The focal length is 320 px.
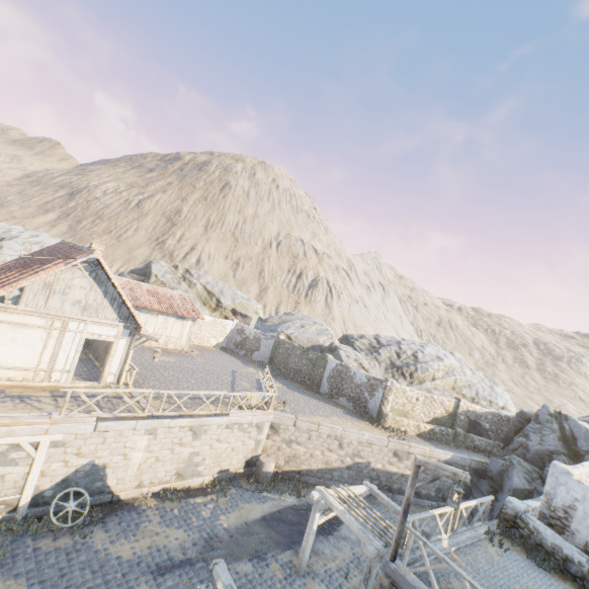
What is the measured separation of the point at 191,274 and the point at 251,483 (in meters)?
27.2

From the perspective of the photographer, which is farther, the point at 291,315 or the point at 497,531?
the point at 291,315

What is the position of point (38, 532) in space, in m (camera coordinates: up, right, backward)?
(-7.71, -8.25, -10.80)

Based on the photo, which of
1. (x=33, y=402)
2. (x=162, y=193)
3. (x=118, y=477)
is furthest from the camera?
(x=162, y=193)

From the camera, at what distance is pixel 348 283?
7538 cm

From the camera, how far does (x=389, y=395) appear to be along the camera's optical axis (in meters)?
23.1

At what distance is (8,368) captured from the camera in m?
13.1

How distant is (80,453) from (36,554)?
9.32 feet

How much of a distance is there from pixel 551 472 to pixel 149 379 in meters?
19.3

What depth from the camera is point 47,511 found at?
38.0ft

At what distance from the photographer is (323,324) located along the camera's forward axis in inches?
1473

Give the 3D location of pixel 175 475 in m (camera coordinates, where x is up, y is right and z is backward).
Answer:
(-8.19, -5.37, -14.93)

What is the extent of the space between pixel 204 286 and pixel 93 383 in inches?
924

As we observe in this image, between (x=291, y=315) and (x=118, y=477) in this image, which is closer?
(x=118, y=477)

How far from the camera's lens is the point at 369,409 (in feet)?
77.7

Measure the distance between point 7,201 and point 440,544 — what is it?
279 ft

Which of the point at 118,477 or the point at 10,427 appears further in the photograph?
the point at 118,477

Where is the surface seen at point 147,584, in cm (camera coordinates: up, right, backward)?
(-889, -450, -1015)

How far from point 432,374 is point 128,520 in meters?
26.5

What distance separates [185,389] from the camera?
18569mm

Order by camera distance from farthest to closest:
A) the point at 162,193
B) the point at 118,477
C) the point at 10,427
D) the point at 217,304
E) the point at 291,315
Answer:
the point at 162,193, the point at 291,315, the point at 217,304, the point at 118,477, the point at 10,427

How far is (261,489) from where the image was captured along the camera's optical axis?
16.7 meters

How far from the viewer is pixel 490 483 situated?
64.8 ft
